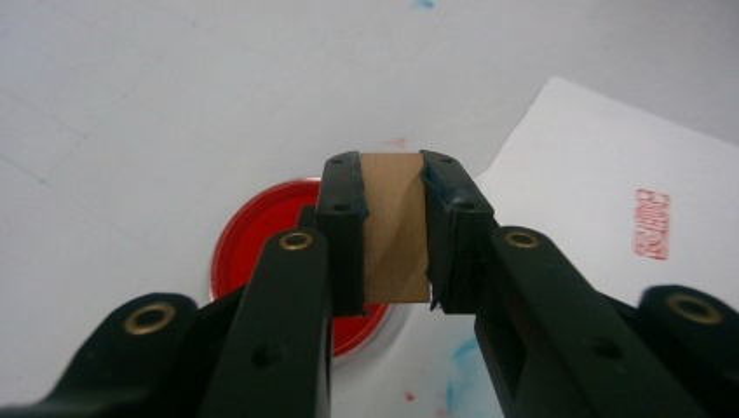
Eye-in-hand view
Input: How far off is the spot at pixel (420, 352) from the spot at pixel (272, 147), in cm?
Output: About 11.9 cm apart.
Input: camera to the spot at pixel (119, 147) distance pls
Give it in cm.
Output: Around 19.6 cm.
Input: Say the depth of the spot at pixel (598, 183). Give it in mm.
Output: Maybe 174 mm.
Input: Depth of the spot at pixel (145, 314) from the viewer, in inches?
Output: Roughly 2.4 in.
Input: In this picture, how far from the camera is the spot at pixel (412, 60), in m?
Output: I'd estimate 0.206 m.
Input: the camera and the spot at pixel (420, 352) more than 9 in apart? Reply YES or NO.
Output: NO
